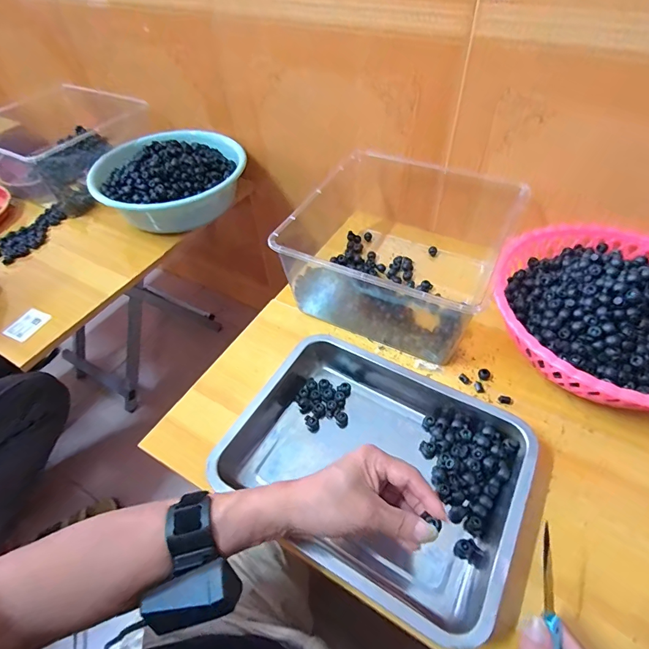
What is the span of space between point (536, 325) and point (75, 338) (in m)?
1.169

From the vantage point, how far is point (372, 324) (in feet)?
1.885

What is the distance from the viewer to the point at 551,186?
60.3 cm

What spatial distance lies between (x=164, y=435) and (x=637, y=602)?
54.0cm

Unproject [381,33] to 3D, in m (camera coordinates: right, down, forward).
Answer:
(0.087, -0.441, 0.602)

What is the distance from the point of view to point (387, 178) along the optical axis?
738 mm

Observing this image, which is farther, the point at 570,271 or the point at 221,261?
the point at 221,261

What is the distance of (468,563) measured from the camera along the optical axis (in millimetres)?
399

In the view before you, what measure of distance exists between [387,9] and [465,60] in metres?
0.139

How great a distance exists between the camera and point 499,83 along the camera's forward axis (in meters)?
0.555

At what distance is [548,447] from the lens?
18.77 inches

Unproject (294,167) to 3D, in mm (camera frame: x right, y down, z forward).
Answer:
(-61, -315, 799)

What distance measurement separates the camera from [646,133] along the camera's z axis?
515 millimetres

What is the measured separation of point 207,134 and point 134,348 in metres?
0.566

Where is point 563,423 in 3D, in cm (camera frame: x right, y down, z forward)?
(30.1, 12.5, 50.0)

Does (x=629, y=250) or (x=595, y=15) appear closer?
(x=595, y=15)

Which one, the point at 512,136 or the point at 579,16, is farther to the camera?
the point at 512,136

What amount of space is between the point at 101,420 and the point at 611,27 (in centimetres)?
136.4

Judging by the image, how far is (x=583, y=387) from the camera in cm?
45.3

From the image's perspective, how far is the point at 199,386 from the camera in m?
0.558

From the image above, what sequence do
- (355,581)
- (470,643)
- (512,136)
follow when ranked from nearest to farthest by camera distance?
(470,643) < (355,581) < (512,136)

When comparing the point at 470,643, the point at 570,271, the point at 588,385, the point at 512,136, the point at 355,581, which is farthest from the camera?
the point at 512,136

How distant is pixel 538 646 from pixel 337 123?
0.753 m
